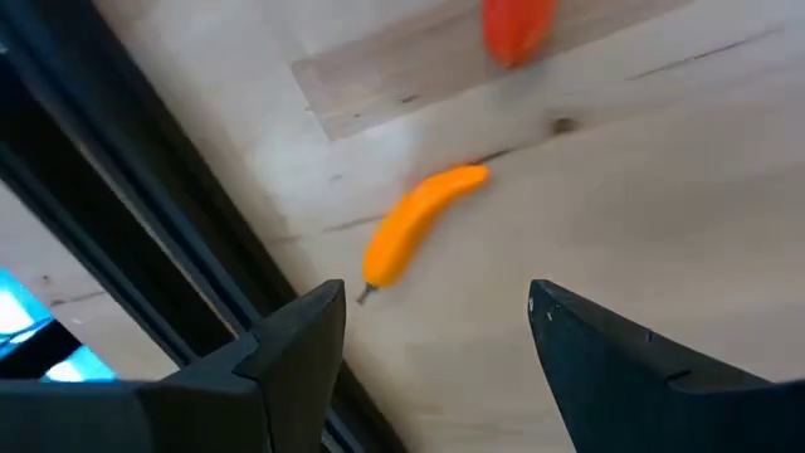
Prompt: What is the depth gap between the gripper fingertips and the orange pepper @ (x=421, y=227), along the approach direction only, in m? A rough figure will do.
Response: Around 0.02 m to go.

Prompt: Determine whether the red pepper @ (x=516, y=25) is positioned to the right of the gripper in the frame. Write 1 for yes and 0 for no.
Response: 1

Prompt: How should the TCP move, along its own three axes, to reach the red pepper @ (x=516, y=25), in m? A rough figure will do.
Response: The gripper should go 0.02 m right, 0.07 m up and 0.01 m forward.

